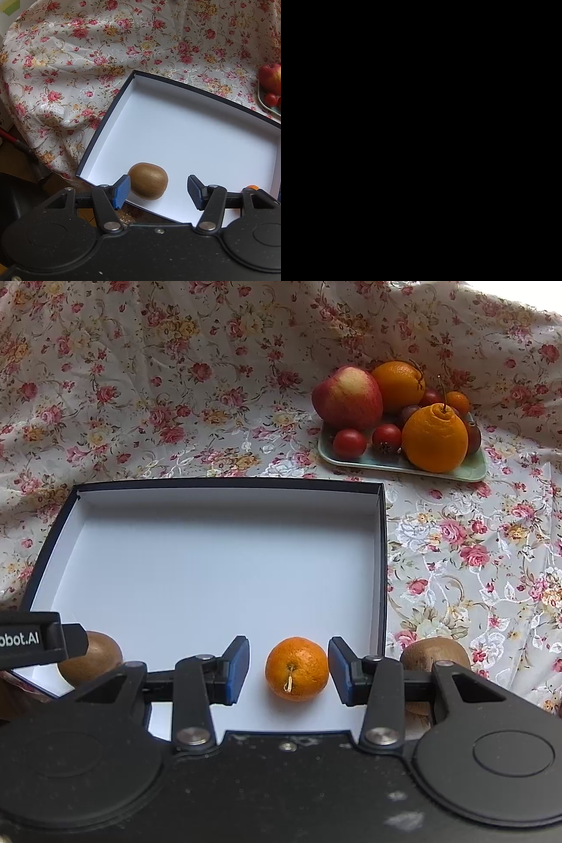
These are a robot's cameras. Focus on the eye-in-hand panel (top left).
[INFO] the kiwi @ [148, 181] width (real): 2.2 in
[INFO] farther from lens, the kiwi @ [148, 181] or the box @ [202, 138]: the box
